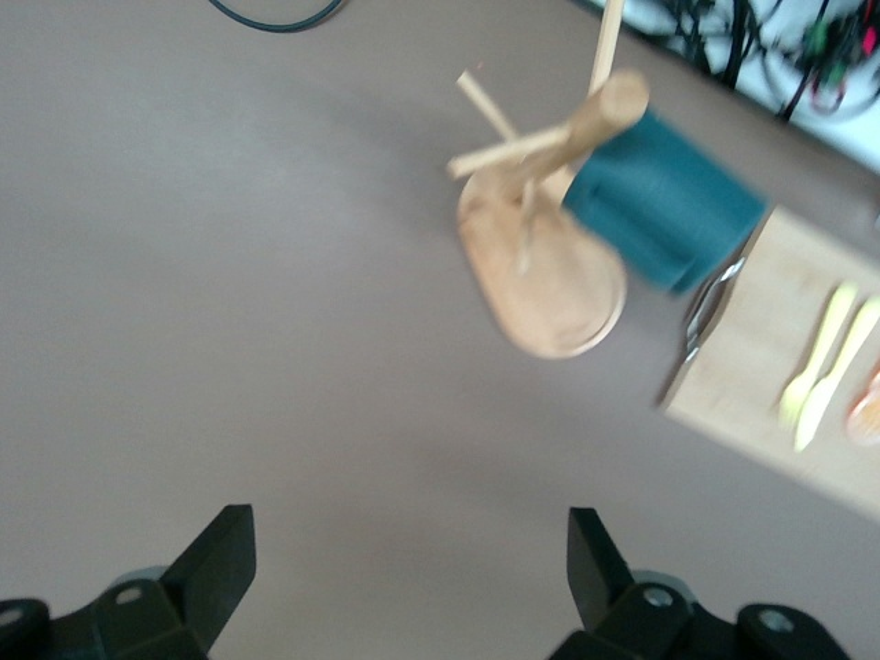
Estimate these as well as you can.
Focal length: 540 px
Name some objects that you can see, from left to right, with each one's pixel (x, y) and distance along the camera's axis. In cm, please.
- wooden tray: [571, 293], 55.1 cm
- wooden tray: [766, 329], 56.6 cm
- yellow fork: [794, 396], 57.4 cm
- yellow knife: [857, 332], 56.9 cm

